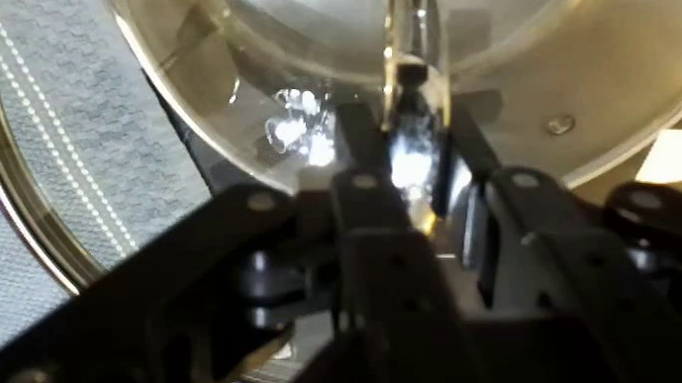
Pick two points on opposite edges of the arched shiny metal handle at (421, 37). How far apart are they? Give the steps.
Real size ≈ 1.4 cm
Endpoints: (385, 39), (446, 37)
Size in pixels = √((446 - 385)² + (39 - 37)²) = 61 px
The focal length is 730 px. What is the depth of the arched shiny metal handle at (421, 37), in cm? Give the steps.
Depth = focal length · real size / size in pixels = 730 · 1.4 / 61 = 16.8 cm
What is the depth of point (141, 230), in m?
0.427
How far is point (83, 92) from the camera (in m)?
0.387
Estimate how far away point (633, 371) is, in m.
0.077
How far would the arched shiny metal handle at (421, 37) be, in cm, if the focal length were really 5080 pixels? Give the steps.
Depth = focal length · real size / size in pixels = 5080 · 1.4 / 61 = 116.6 cm
